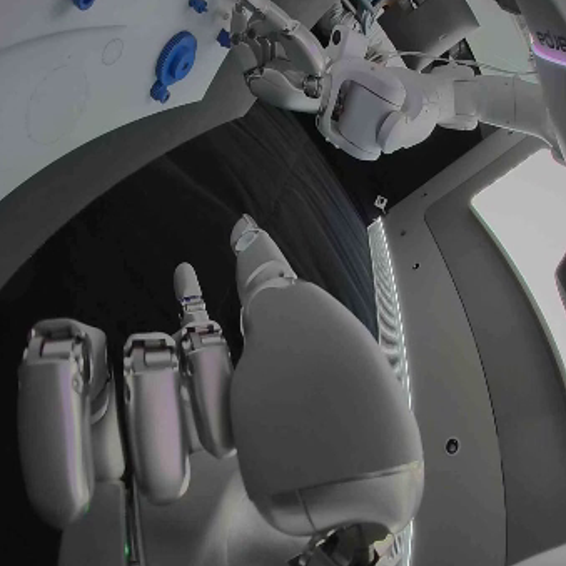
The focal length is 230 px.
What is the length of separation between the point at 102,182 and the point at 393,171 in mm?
3154

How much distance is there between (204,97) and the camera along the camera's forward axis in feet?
1.236

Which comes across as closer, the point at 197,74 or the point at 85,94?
the point at 85,94

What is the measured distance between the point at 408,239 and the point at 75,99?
2692mm

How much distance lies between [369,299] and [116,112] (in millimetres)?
2109

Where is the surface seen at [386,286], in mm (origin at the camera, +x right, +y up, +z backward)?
(1037, -10, -2149)

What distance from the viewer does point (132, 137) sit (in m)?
0.259

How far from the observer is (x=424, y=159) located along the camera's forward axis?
2.491 metres

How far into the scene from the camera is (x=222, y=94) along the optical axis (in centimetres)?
44.1

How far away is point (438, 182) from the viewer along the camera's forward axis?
241.2cm

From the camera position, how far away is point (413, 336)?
1.582 meters

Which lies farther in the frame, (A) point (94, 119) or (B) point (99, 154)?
(B) point (99, 154)

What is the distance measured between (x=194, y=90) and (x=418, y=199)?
2.981m

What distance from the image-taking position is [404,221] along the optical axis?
2536mm

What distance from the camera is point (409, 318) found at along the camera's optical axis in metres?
1.711

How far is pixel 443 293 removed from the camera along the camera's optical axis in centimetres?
158.7

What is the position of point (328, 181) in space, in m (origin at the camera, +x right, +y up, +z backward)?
(0.500, 0.882, -2.358)

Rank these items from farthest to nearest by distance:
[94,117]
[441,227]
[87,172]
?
[441,227] > [87,172] > [94,117]

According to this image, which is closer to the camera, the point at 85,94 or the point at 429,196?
the point at 85,94

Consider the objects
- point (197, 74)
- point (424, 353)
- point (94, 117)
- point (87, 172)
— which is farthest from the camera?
point (424, 353)

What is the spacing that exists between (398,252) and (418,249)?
25.3 centimetres

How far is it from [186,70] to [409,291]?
6.869ft

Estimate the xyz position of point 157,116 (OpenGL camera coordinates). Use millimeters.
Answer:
(-185, 216, -283)
